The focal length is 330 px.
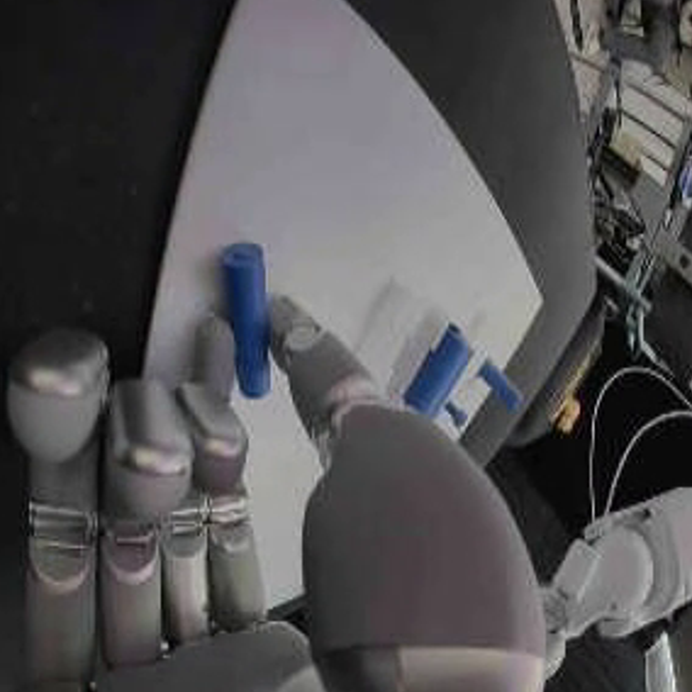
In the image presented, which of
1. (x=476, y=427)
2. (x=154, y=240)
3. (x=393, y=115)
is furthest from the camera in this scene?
(x=476, y=427)

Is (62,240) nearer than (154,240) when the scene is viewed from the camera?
Yes

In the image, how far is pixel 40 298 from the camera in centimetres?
7.5

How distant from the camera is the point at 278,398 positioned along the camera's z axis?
0.159 m

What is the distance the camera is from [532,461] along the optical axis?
2755mm

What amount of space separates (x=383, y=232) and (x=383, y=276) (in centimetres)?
1.9

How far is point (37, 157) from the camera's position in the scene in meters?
0.061

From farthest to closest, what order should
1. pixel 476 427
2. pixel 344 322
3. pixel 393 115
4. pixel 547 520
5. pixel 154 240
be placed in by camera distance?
pixel 547 520 → pixel 476 427 → pixel 344 322 → pixel 393 115 → pixel 154 240

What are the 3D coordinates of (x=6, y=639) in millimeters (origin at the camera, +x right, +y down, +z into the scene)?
(-223, 150, 97)

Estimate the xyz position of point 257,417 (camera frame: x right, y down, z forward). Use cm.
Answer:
(-4.3, 2.8, 15.5)

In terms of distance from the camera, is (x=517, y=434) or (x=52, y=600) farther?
(x=517, y=434)

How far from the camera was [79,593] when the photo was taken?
53mm

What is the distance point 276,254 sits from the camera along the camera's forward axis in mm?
123

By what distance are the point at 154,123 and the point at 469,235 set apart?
0.567ft

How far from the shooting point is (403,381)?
8.79 inches

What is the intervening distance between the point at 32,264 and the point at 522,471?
118.98 inches

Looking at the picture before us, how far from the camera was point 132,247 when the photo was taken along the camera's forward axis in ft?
0.299

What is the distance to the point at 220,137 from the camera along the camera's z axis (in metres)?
0.092

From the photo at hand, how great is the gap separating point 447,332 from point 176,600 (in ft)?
0.578

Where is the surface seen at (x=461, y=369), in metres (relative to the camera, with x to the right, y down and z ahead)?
(0.071, 0.009, 0.201)

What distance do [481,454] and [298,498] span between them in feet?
1.591
